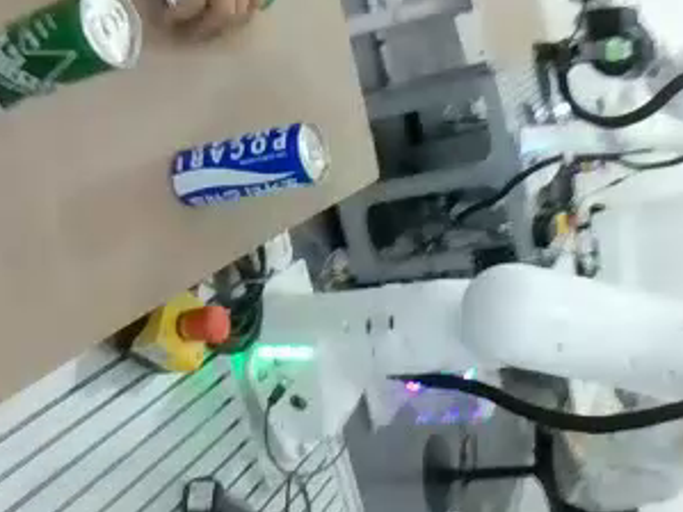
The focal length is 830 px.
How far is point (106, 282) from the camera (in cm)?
62.5
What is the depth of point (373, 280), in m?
3.122
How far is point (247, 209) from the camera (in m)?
0.814
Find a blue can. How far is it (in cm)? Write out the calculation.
Location: (247, 163)
Edge pixels: (172, 182), (326, 148)
Apparent span = √((326 - 172)² + (182 - 148)²) = 158 px
Actual span ≈ 13.8 cm
Distance = focal length × actual span / apparent span = 830 × 13.8 / 158 = 72.5 cm
